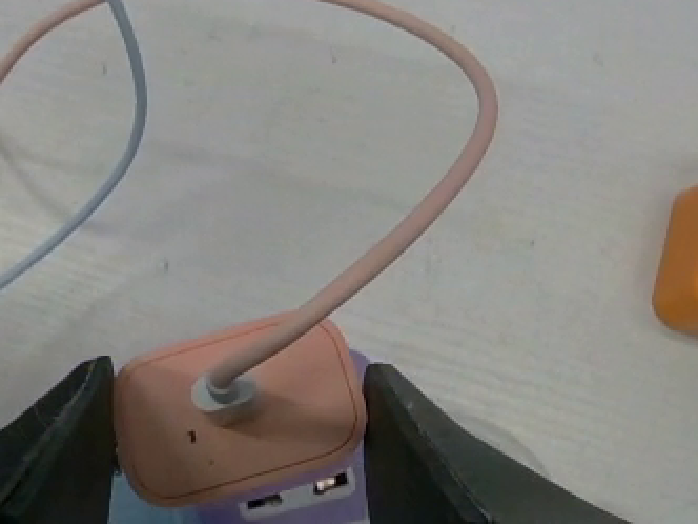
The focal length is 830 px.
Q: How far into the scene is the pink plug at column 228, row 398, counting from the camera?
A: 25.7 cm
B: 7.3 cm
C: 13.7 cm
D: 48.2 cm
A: C: 13.7 cm
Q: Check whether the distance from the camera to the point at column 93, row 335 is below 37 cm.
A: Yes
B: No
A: A: Yes
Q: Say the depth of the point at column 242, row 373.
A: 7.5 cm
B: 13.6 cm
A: B: 13.6 cm
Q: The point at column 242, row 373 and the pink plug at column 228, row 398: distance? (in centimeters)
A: 0.5 cm
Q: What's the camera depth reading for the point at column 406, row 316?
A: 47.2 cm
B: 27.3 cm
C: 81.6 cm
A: B: 27.3 cm
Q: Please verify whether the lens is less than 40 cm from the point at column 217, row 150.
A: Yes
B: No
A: A: Yes
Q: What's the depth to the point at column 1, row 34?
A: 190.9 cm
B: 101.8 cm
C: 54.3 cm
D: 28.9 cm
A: D: 28.9 cm
